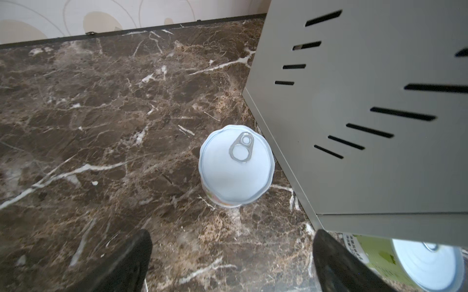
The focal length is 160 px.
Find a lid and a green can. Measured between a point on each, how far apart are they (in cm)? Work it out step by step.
Lid: pixel (236, 163), depth ≈ 15.9 cm
Green can: pixel (390, 253), depth ≈ 15.5 cm
Offset across the image ≈ 16.7 cm
Depth offset = 15.9 - 15.5 = 0.4 cm
Straight-line distance = √(offset across the image² + depth offset²) = √(16.7² + 0.4²) = 16.7 cm
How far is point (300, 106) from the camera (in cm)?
16.0
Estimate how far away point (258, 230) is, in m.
0.20
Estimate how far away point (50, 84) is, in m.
0.22
